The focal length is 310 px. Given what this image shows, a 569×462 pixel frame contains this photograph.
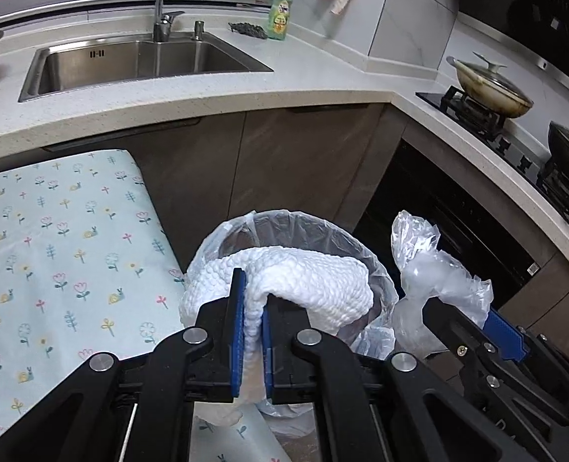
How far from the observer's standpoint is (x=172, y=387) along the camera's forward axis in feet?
0.188

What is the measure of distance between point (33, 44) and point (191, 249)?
2.672ft

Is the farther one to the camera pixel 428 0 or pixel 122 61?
pixel 428 0

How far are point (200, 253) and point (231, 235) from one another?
2.34 inches

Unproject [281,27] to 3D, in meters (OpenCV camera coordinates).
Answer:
(0.006, -0.714, 0.904)

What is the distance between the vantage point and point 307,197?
988mm

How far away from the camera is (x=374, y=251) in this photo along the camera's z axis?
44.88 inches

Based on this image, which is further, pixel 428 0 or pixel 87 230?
pixel 428 0

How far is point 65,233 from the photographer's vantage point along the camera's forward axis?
307 mm

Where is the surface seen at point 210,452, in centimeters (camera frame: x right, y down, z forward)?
(-5.6, 19.3, 20.6)

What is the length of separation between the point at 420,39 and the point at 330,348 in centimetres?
127.6

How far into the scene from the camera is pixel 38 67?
486mm

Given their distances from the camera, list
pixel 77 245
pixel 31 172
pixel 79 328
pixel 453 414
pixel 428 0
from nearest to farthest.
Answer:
pixel 453 414
pixel 79 328
pixel 77 245
pixel 31 172
pixel 428 0

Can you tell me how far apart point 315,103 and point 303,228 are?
373mm

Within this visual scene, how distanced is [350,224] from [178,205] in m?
0.730

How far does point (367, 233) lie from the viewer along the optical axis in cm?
114.1

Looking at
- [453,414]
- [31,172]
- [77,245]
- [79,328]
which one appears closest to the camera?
[453,414]

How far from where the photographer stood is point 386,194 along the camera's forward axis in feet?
3.328

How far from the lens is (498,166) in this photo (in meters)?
0.651

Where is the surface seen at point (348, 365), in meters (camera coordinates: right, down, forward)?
(0.016, 0.033, 0.069)

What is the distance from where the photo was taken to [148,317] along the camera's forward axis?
27.6cm

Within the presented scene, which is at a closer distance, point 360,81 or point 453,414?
point 453,414

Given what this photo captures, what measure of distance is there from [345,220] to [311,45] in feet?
2.300
